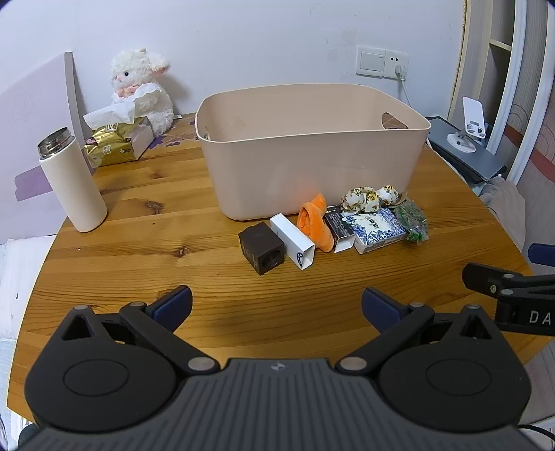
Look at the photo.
[INFO] the spot at [106, 254] depth: 29.2cm
[INFO] 3D dist the spot at [421, 215] to the spot at [260, 134]: 29.5cm
[INFO] the spot at [421, 215] observed depth: 28.8cm
[INFO] depth of the spot at [419, 288]: 24.7cm
